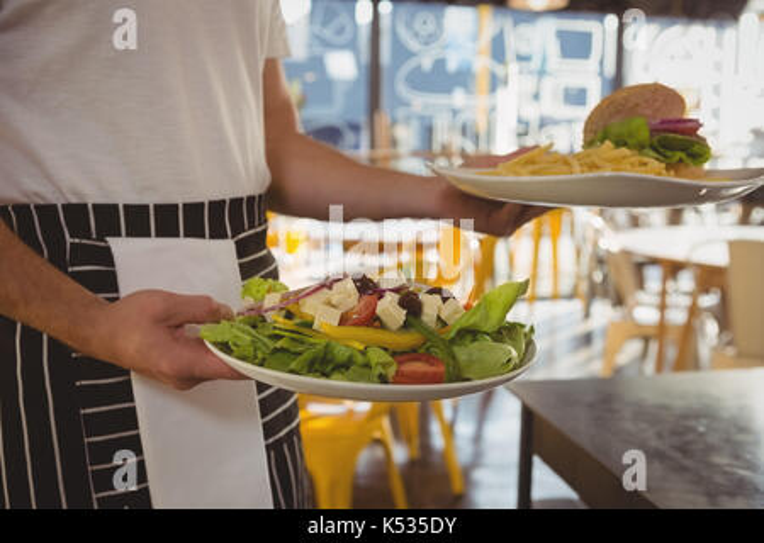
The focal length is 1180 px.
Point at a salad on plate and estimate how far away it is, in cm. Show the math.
Location: (374, 333)
Opposite edges: (204, 326), (530, 336)
Apparent size = sqrt((530 - 204)^2 + (336 - 326)^2) = 326 px
True size: about 26.7 cm
Distance from the camera = focal length * true size / apparent size = 1180 * 26.7 / 326 = 96.6 cm
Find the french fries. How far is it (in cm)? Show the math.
Location: (579, 162)
Opposite edges: (486, 172), (662, 163)
Apparent size = sqrt((662 - 486)^2 + (172 - 163)^2) = 176 px
True size: about 17.6 cm
Distance from the camera = focal length * true size / apparent size = 1180 * 17.6 / 176 = 118.0 cm
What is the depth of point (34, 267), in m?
1.062
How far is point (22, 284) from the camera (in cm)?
105.5
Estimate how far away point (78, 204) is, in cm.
115.1
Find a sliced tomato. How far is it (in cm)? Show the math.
Location: (418, 370)
Opposite edges: (396, 370), (443, 370)
Apparent size = 443 - 396 = 47 px
True size: about 3.7 cm
Distance from the camera = focal length * true size / apparent size = 1180 * 3.7 / 47 = 92.9 cm
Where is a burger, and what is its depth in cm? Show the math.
Location: (651, 128)
Opposite edges: (596, 106), (710, 153)
Apparent size = sqrt((710 - 596)^2 + (153 - 106)^2) = 123 px
True size: about 12.9 cm
Distance from the camera = focal length * true size / apparent size = 1180 * 12.9 / 123 = 123.8 cm
